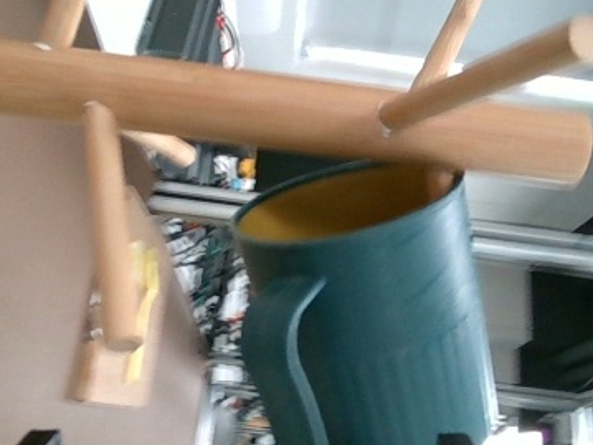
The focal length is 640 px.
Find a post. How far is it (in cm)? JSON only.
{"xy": [172, 98], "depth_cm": 20.2}
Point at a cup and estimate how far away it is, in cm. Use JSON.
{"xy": [377, 313], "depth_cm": 19.6}
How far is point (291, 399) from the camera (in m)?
0.19
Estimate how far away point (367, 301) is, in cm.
19.5
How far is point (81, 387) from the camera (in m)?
0.66
